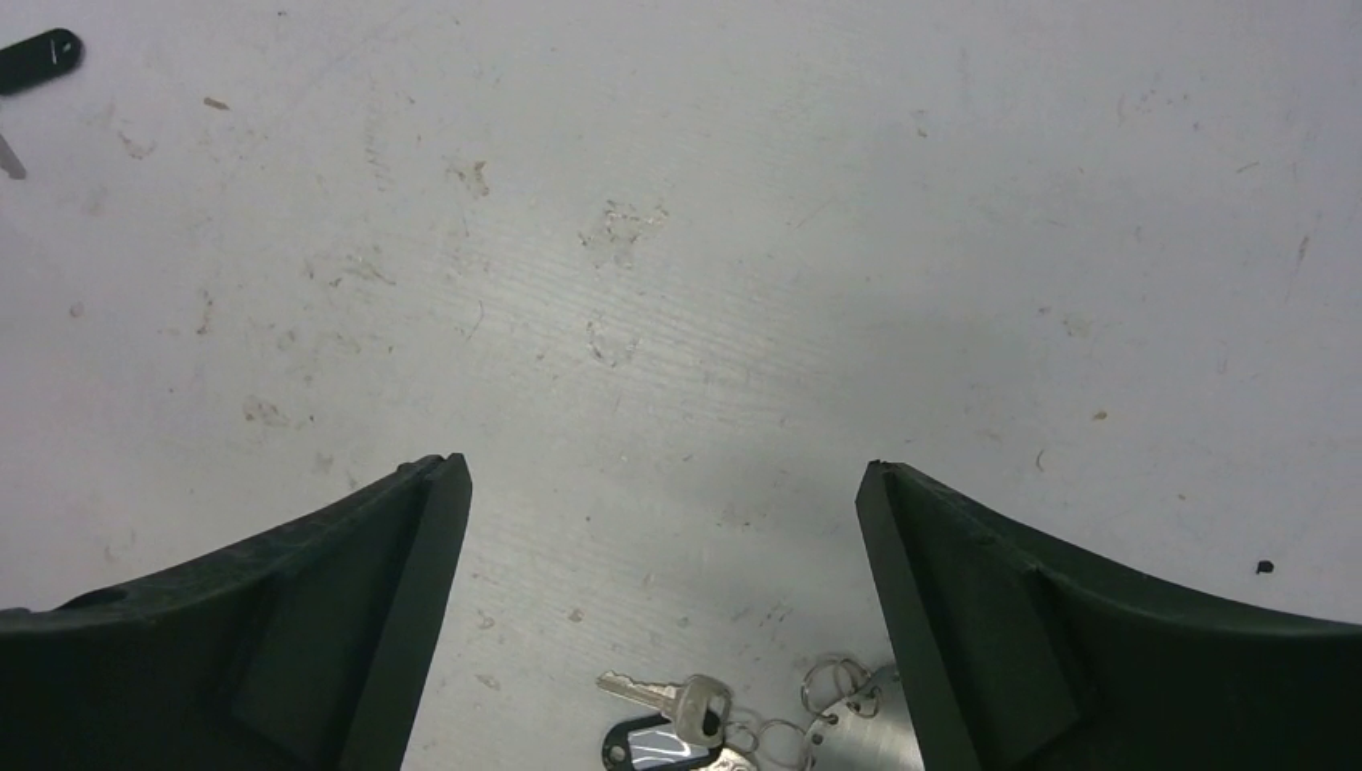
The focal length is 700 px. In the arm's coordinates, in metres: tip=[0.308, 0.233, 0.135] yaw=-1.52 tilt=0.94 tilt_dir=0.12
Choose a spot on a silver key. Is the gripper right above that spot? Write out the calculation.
Silver key: pixel (702, 694)
Where the gripper would land: (696, 453)
Error right in the picture: about 0.003 m
Error up in the picture: about -0.094 m
Picture right, in the arm's axes = (cos(yaw), sin(yaw)) = (cos(-1.52), sin(-1.52)) = (0.051, -0.999)
Picture up, in the arm's axes = (-sin(yaw), cos(yaw)) = (0.999, 0.051)
Move = error right * picture right + error up * picture up = 0.003 * (0.051, -0.999) + (-0.094) * (0.999, 0.051) = (-0.094, -0.008) m
New position = tip + move = (0.308, 0.233) + (-0.094, -0.008) = (0.214, 0.225) m
Length of the move = sqrt((-0.094)^2 + (-0.008)^2) = 0.094 m
Lined up (within 0.02 m)? 0.094 >= 0.02, so no
